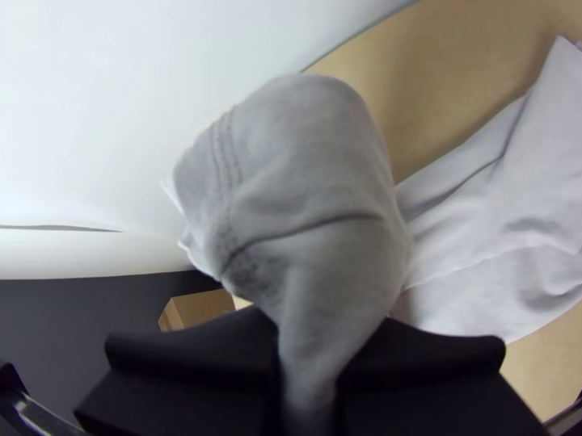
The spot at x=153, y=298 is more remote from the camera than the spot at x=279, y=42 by 910 mm.
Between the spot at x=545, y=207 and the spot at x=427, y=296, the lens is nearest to the spot at x=545, y=207.
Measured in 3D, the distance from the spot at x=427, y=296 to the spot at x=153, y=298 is 1295 mm.
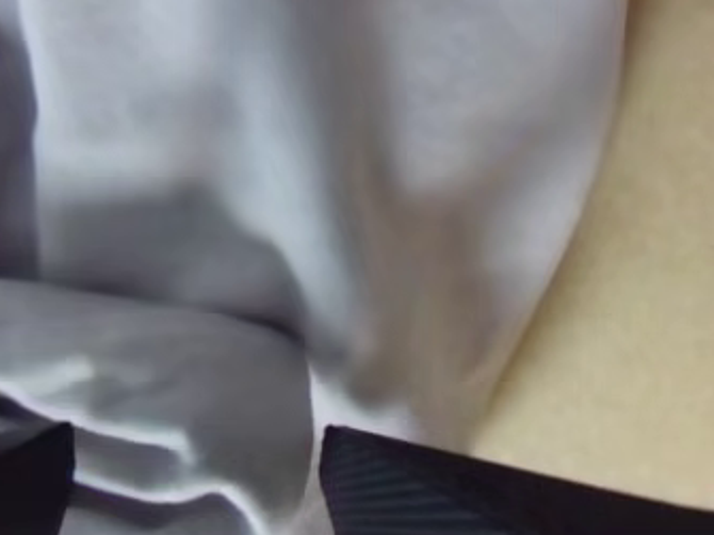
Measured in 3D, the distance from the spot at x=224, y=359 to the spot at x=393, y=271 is 28 mm.
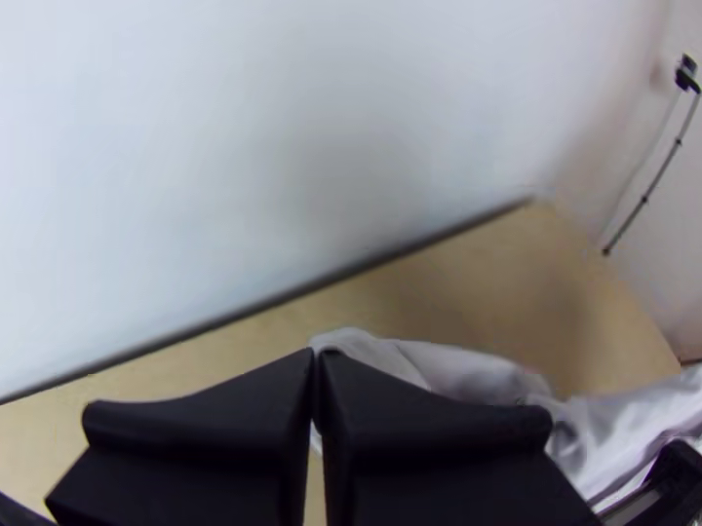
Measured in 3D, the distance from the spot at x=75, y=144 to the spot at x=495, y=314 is 463 mm.
